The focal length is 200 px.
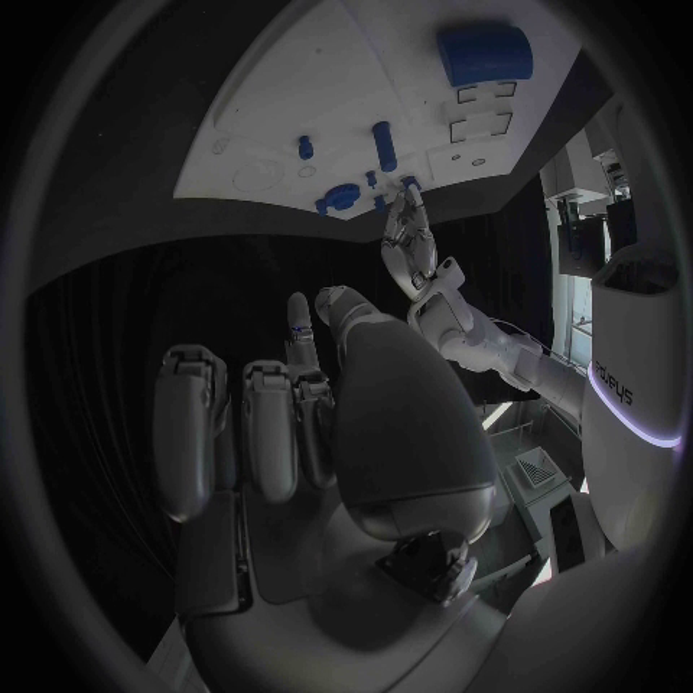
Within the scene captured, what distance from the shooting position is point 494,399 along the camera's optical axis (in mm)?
1183

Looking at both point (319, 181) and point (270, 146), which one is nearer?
point (270, 146)

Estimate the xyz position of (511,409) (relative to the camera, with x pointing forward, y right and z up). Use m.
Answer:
(1.952, 2.260, -0.683)

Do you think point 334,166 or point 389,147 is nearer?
point 389,147

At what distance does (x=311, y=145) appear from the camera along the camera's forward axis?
14.0 centimetres

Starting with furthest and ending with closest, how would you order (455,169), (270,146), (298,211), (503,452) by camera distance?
1. (503,452)
2. (298,211)
3. (455,169)
4. (270,146)

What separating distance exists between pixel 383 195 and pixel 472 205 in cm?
36.0

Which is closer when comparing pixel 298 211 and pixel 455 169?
pixel 455 169

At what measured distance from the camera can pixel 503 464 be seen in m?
1.84

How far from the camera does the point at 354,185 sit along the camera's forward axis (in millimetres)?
275

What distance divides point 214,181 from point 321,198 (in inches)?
7.31

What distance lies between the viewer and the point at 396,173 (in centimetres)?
24.6

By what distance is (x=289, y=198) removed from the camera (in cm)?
26.9

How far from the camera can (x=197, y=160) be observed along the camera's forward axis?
0.386ft

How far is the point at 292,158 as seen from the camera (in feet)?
0.57

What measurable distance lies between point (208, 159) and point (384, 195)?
0.32 metres

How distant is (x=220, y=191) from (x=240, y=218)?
0.11 m

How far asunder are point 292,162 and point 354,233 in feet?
1.58

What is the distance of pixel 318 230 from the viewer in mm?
495

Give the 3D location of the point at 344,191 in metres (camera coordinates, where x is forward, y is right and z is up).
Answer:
(0.271, 0.003, 0.197)

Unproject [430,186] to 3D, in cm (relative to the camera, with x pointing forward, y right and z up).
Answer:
(31.2, 17.5, 25.3)

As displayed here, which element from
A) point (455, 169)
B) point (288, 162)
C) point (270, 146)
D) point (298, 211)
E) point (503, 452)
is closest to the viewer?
point (270, 146)

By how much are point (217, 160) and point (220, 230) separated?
0.18m
